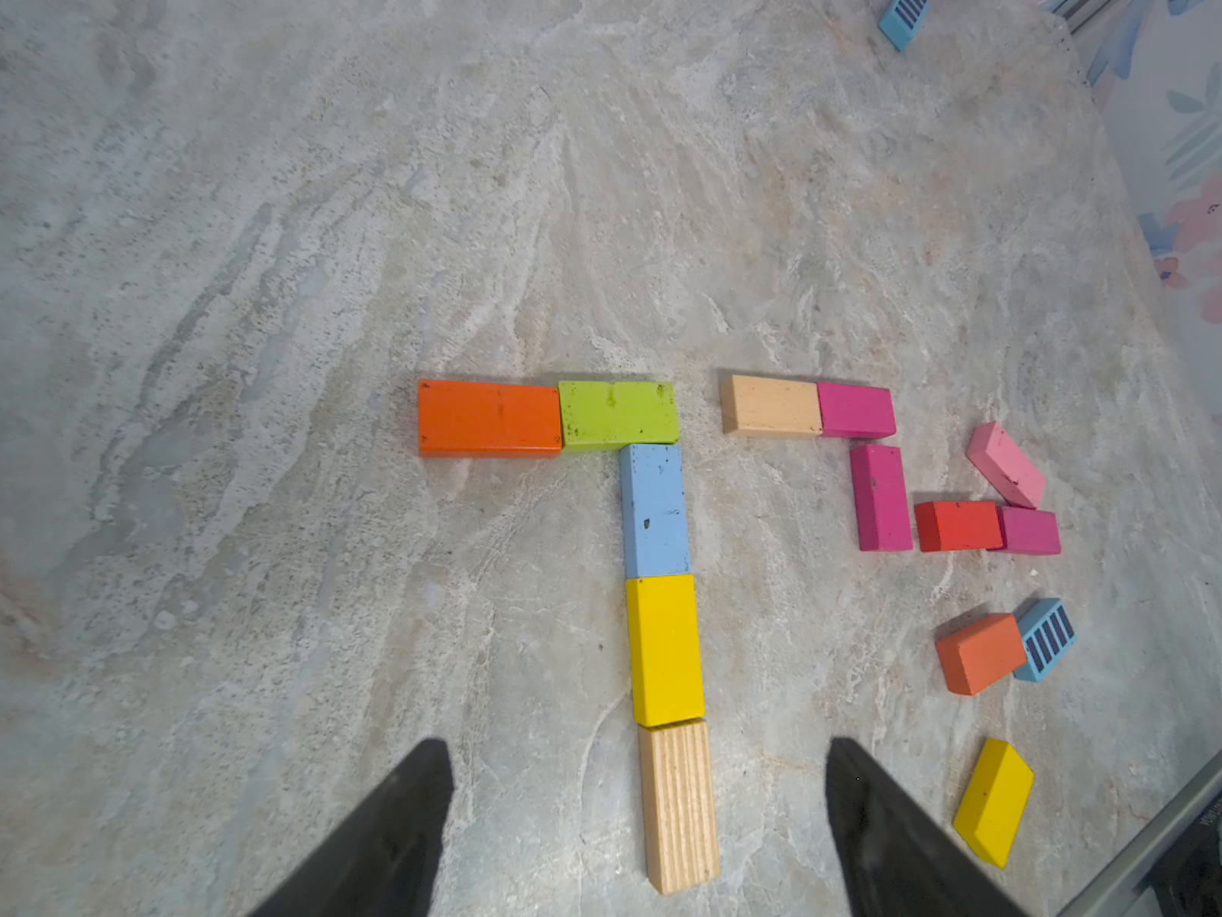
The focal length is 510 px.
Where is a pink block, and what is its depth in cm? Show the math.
Location: (995, 453)
Endpoints: (975, 431), (1038, 503)
Size in pixels = sqrt((1038 - 975)**2 + (503 - 431)**2) = 96 px
Actual size ~ 6.5 cm
Depth = focal length * actual size / size in pixels = 510 * 6.5 / 96 = 34.5 cm
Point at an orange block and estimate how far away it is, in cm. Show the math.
Location: (476, 418)
Endpoints: (418, 418), (560, 418)
Size in pixels = 560 - 418 = 142 px
Actual size ~ 6.0 cm
Depth = focal length * actual size / size in pixels = 510 * 6.0 / 142 = 21.5 cm
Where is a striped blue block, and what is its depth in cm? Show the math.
Location: (1045, 628)
Endpoints: (1042, 680), (1050, 598)
Size in pixels = sqrt((1050 - 1042)**2 + (680 - 598)**2) = 82 px
Actual size ~ 5.2 cm
Depth = focal length * actual size / size in pixels = 510 * 5.2 / 82 = 32.3 cm
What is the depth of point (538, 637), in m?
0.229
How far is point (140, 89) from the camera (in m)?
0.213
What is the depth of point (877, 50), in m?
0.427
